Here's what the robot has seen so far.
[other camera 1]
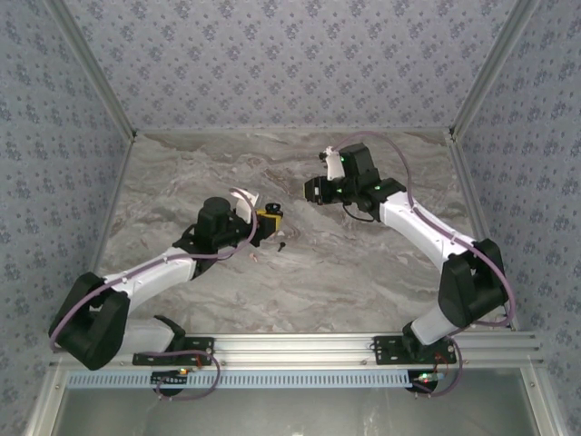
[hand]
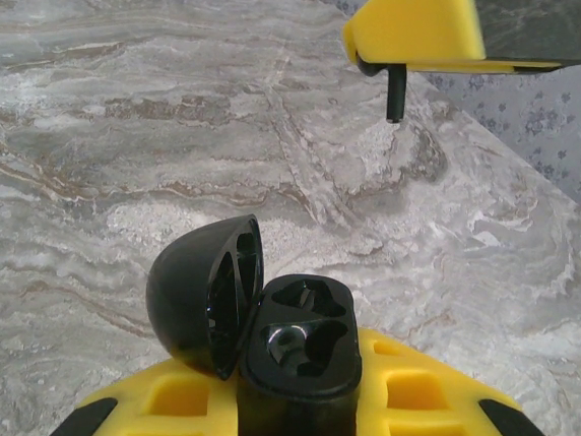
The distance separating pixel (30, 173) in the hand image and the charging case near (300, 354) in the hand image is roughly 27.6 cm.
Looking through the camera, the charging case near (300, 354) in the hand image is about 7.3 cm away.
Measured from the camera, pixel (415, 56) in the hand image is 11.5 cm away.
